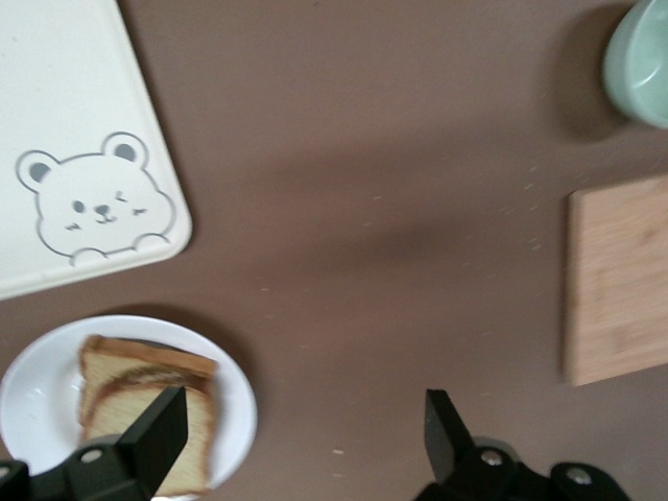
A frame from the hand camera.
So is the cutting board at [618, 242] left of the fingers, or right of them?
Right, I think.
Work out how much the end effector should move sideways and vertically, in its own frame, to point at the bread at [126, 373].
Go 0.175 meters left and 0.070 meters down.
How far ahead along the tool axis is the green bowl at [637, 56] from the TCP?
It's 0.222 meters.
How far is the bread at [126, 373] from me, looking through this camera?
Maybe 0.357 meters.
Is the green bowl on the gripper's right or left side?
Looks like right.
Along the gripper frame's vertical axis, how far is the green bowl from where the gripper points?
Go 0.212 meters up.
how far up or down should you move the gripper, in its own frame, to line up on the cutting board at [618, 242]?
Move the gripper 0.039 meters up.
